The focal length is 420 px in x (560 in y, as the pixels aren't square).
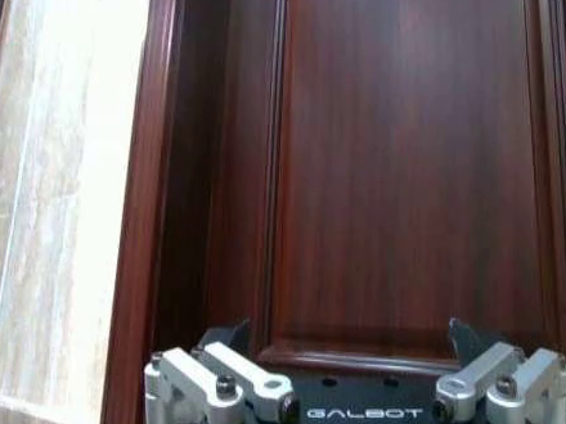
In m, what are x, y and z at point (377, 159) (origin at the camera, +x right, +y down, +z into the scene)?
(0.137, -0.057, 0.594)

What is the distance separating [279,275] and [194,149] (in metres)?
0.226

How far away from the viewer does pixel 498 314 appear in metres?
0.474

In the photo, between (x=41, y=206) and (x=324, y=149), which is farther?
(x=41, y=206)

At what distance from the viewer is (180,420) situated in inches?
6.35

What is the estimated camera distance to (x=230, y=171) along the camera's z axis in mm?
753

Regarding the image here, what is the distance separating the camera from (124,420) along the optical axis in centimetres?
63.6

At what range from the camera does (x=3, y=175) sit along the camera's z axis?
952 millimetres

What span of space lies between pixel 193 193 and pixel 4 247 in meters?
0.470

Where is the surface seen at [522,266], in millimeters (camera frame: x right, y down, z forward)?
(281, 48, 466)

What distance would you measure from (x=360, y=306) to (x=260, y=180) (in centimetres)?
24.1

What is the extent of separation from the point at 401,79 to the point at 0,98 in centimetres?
82.8

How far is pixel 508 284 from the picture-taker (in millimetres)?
472

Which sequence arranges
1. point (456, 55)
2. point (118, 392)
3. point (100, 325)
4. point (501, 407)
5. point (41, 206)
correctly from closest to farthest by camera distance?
point (501, 407) → point (456, 55) → point (118, 392) → point (100, 325) → point (41, 206)

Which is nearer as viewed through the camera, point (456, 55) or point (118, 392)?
point (456, 55)

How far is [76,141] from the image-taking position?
2.852 feet

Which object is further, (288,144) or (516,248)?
(288,144)

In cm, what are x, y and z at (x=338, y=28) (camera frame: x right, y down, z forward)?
(9.1, -22.4, 66.8)

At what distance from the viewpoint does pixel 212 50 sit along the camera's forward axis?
78.1cm

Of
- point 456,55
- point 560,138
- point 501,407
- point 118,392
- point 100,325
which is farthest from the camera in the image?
point 100,325

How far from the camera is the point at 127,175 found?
0.710 meters

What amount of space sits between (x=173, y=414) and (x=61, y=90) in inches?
36.15

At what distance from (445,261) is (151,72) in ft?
1.709
